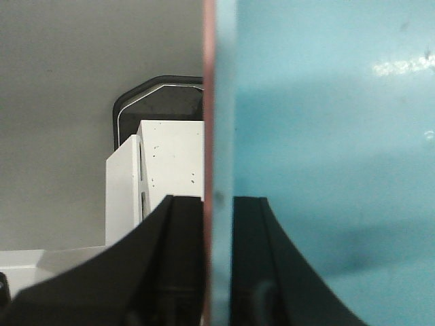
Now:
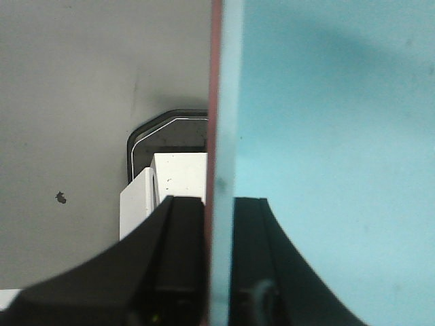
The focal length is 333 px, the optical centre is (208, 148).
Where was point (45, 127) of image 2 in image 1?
[28, 85]
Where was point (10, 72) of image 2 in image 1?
out of view
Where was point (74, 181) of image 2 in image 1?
[59, 142]
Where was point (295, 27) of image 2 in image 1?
out of view
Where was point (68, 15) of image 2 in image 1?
out of view
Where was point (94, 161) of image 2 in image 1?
[79, 123]
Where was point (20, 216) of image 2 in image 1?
[5, 176]
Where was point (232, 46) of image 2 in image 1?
moved
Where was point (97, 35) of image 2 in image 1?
out of view
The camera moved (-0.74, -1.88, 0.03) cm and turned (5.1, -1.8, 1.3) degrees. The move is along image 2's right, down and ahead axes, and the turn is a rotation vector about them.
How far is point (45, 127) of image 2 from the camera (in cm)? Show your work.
Match in image 1: (28, 85)
Lens distortion: small
With the camera's turn undone = (28, 85) rotated by (-5.1, 1.8, -1.3) degrees = (42, 120)
Shift in y = 120 - 127 = -7 px, too small to triangulate
Depth: about 94.6 cm
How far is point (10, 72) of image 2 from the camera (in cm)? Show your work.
Match in image 1: out of view, so can't triangulate
Depth: about 91.6 cm
